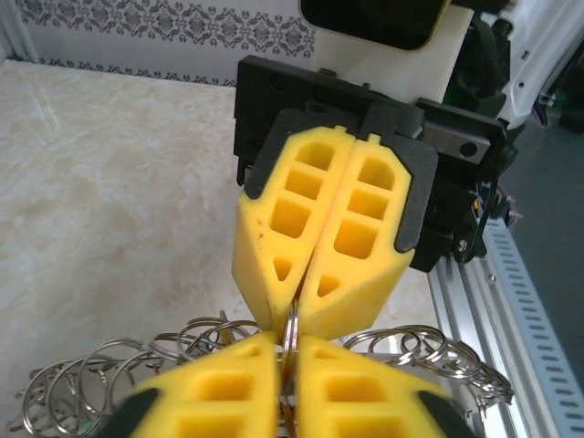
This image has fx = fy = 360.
camera to the spot at pixel (19, 236) distance pls
Reply in plain English.
Answer: I'd say 40.6 cm.
camera to the spot at pixel (23, 161) distance pls
Reply in plain English.
Answer: I'd say 48.5 cm.
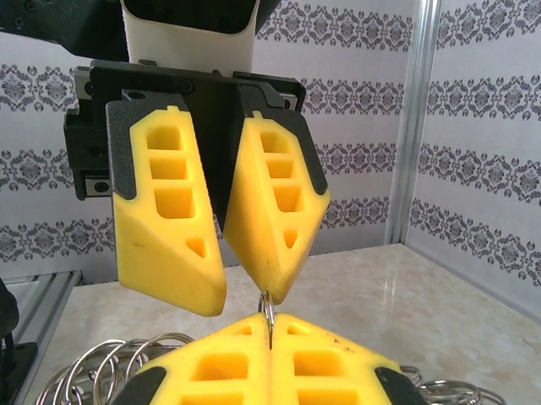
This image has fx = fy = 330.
camera to the spot at pixel (483, 260) distance pls
Reply in plain English.
Answer: I'd say 64.1 cm.
camera to the spot at pixel (127, 299) distance pls
Reply in plain English.
Answer: I'd say 55.5 cm.
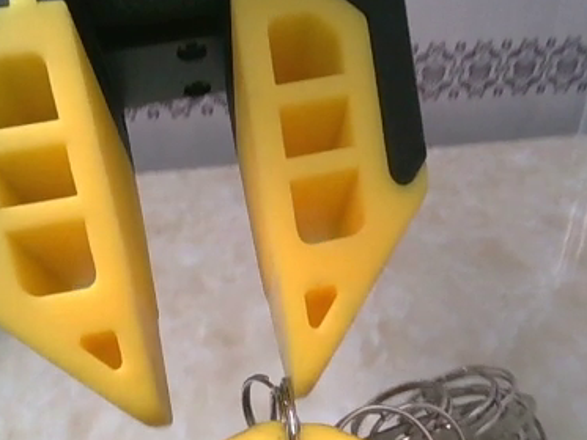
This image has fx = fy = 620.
camera to the keys near (452, 423) distance pls
Reply in plain English.
Answer: I'd say 34.2 cm.
camera to the spot at pixel (276, 230) distance pls
Reply in plain English.
Answer: I'd say 9.1 cm.
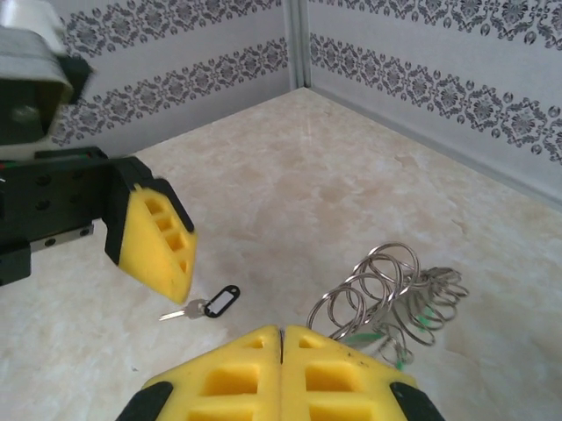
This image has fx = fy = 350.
camera to the spot at pixel (112, 22) distance pls
Reply in plain English.
Answer: I'd say 59.8 cm.
camera to the black oval tag near (209, 304) distance pls
Reply in plain English.
Answer: I'd say 39.4 cm.
